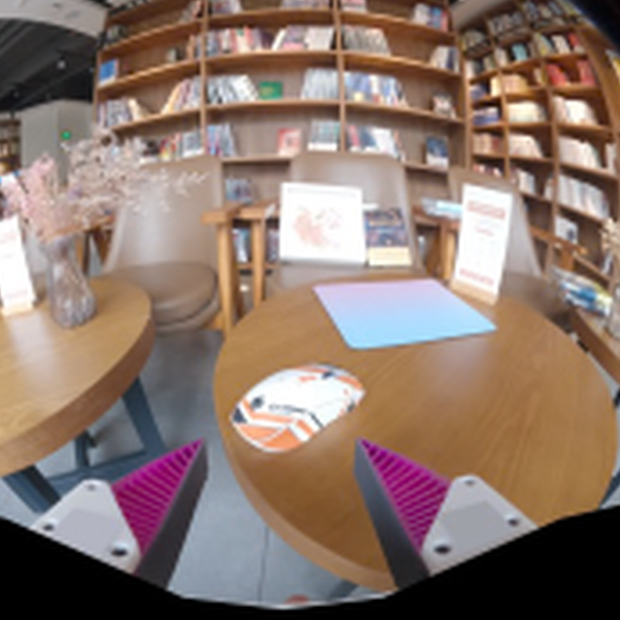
Depth reading at the point at (130,130)? Answer in m.
Looks like 1.744 m.
Please report the distance between the lens and the point at (256,109). Answer in m.
It's 1.734 m away.
The point at (80,449) is how far from the camera? Answer in m.
Roughly 0.615 m from the viewpoint.
Tell which is farther away: the point at (195,209) or the point at (378,363).
My answer is the point at (195,209).
Determine whether the point at (288,292) is located at a distance greater than 0.28 m from the camera.
Yes.
Along the viewing direction, how far away is the point at (345,585)? Answer in m.
Close to 0.473 m.
distance from the point at (345,585) to the point at (288,292)? Answer in m.
Straight line: 0.642 m.
Please estimate how far the point at (256,109) lies from the point at (80,449). Answer in m.
That's roughly 2.059 m.
